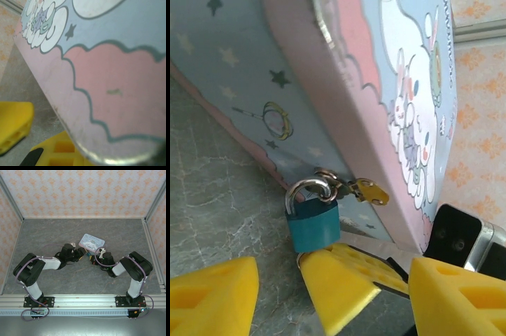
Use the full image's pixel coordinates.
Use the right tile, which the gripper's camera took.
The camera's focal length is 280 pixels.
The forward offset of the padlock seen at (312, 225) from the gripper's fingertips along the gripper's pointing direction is 3.1 centimetres.
